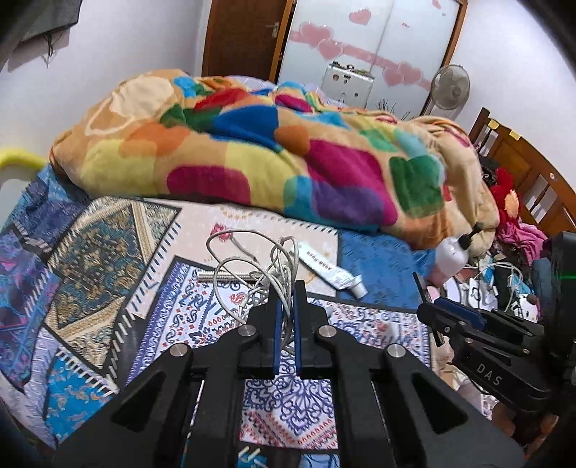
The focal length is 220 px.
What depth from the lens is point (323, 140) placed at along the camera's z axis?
1.169ft

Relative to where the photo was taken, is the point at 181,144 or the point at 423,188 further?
the point at 423,188

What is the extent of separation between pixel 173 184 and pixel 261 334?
313mm

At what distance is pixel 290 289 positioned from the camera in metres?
0.11

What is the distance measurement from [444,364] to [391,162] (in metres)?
0.37

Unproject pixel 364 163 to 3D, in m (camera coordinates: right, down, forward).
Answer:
(0.135, -0.122, 0.360)

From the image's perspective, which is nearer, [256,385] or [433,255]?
[256,385]

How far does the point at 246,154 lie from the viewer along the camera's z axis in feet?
1.11

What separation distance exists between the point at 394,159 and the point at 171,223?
39.8 cm

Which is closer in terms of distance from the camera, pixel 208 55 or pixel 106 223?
pixel 106 223

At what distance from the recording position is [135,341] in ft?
0.52

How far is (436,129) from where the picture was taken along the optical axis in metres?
0.50

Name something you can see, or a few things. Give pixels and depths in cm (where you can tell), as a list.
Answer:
- white earphone cable [252, 266]
- colourful blanket [252, 144]: 35.7 cm
- patterned bedsheet [90, 252]
- white squeezed tube [331, 268]: 25.9 cm

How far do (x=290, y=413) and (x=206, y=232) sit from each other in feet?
0.74

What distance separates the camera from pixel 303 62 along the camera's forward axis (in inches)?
57.12

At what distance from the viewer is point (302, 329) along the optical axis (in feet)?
0.26

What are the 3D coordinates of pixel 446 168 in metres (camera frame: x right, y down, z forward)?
(0.432, -0.174, 0.473)

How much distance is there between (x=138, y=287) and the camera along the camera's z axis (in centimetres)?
19.9
